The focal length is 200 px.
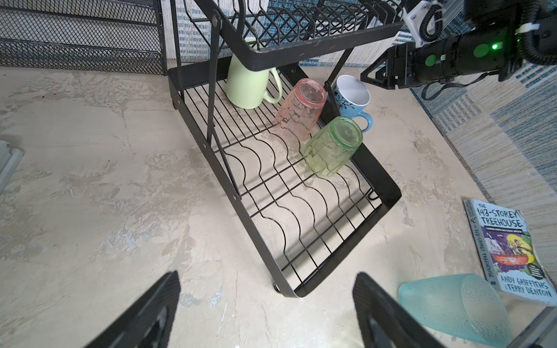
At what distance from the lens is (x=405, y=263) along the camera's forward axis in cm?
42.5

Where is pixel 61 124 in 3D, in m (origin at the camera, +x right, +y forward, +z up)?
(-0.362, 0.317, 0.078)

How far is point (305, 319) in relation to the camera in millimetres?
322

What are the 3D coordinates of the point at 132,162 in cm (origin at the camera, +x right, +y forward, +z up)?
(-24.7, 33.0, 1.8)

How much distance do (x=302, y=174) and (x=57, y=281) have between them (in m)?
0.392

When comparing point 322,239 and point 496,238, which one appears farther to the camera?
point 496,238

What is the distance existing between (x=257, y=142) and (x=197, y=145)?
118 mm

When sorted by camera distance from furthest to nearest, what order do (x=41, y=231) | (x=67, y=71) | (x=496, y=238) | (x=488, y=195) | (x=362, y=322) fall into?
(x=488, y=195) > (x=496, y=238) > (x=67, y=71) > (x=41, y=231) > (x=362, y=322)

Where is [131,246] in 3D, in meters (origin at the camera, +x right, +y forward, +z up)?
(-0.212, 0.283, -0.097)

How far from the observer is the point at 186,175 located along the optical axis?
13.83 inches

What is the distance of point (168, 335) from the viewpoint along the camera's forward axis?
0.276 ft

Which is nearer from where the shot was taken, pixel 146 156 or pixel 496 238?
pixel 146 156

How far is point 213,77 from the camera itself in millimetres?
213

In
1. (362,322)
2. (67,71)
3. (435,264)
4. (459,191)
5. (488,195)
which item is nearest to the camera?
(362,322)

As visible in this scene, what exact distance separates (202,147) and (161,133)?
94 mm

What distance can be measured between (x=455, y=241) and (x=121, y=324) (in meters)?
0.633

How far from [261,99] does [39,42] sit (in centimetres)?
39.6

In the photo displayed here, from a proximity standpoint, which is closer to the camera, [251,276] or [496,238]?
[251,276]

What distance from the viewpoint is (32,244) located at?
9.77 inches

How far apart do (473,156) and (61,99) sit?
1.033m

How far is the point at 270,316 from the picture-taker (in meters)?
0.307

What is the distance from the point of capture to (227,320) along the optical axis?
0.944ft

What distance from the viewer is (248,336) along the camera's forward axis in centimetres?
28.8
